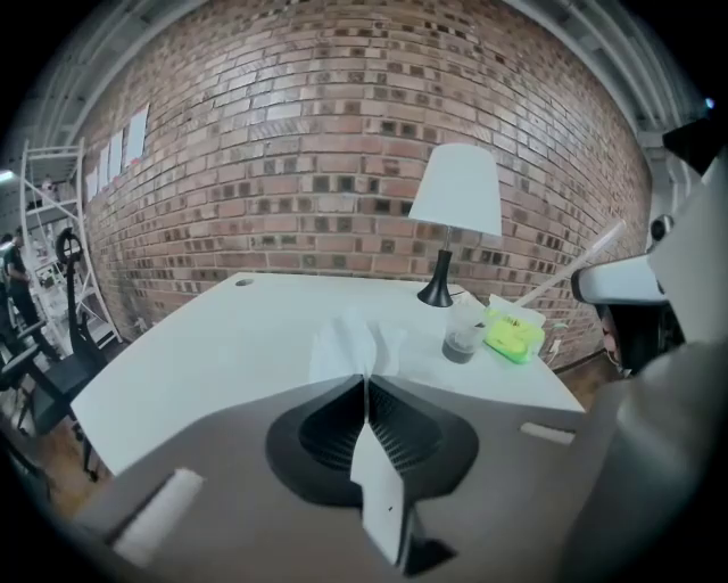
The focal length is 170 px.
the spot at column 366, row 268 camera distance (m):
0.558
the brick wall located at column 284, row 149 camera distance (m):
0.400
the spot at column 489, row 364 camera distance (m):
0.230
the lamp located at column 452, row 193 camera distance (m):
0.270
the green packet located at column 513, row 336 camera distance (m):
0.247
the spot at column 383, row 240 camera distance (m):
0.522
